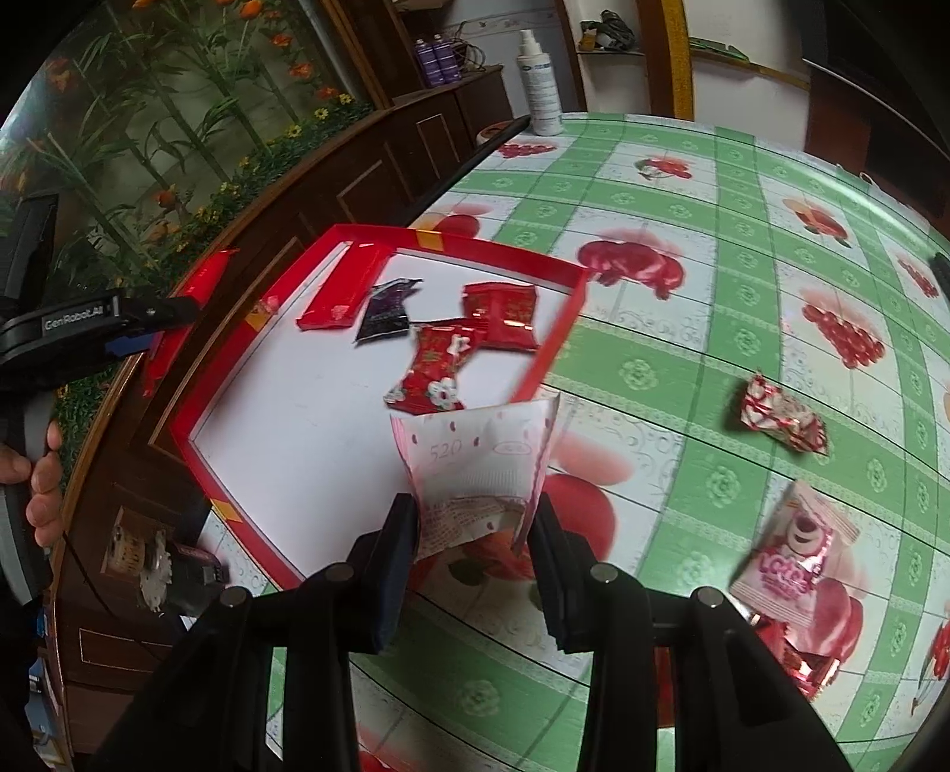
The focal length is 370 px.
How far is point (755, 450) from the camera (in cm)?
15.8
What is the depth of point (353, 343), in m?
0.264
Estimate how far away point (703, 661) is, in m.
0.046
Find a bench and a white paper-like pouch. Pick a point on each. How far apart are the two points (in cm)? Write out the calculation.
Bench: pixel (684, 368), depth ≈ 19.5 cm
White paper-like pouch: pixel (478, 460), depth ≈ 11.3 cm
Gap in the image plane ≈ 13.5 cm
Depth gap = 19.5 - 11.3 = 8.2 cm
Distance = sqrt(gap in the image plane^2 + depth gap^2) = sqrt(13.5^2 + 8.2^2) = 15.8 cm
